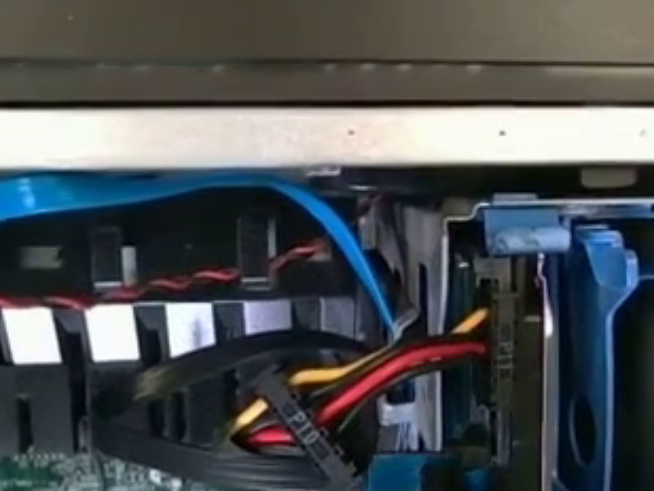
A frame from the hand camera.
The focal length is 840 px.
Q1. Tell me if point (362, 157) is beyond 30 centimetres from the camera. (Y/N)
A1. N

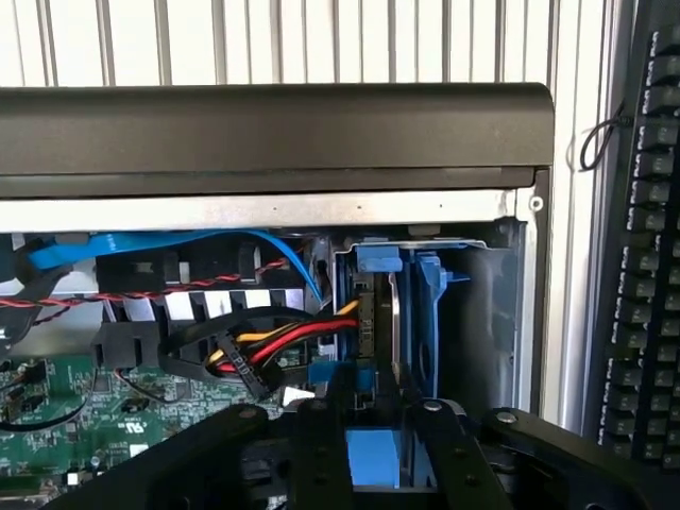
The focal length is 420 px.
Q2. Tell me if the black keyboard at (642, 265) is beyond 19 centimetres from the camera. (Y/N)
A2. Y

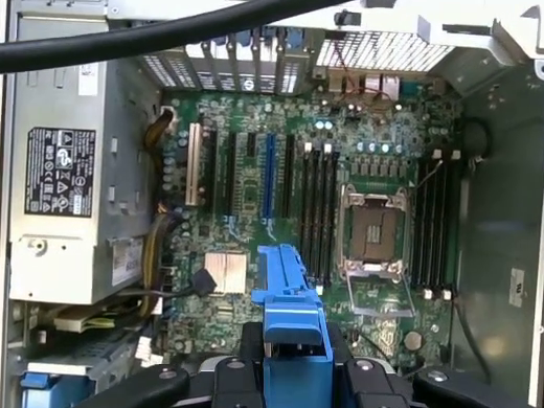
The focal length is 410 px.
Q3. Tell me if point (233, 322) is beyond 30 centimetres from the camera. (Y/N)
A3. Y

